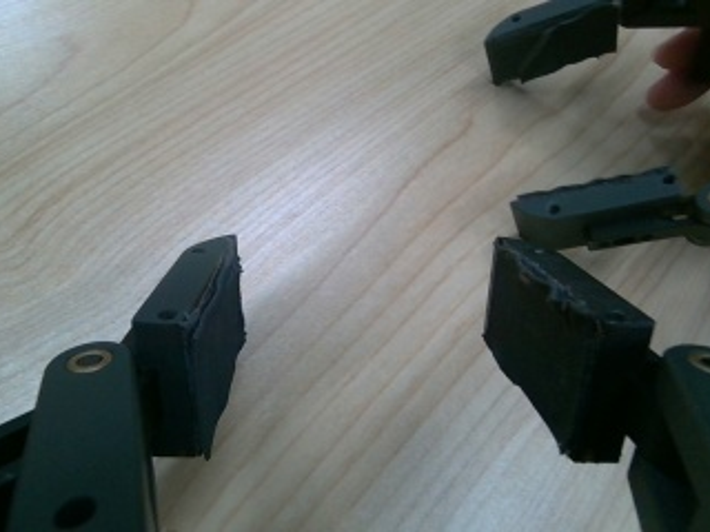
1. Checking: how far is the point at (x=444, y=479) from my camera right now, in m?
0.122 m.
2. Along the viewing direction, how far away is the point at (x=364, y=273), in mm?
137 mm.
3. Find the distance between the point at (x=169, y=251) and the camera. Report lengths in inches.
4.8 in.
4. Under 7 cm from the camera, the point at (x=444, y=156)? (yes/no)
No.
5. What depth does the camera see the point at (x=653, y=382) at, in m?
0.070 m.
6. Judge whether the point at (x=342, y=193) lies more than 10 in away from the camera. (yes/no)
No.
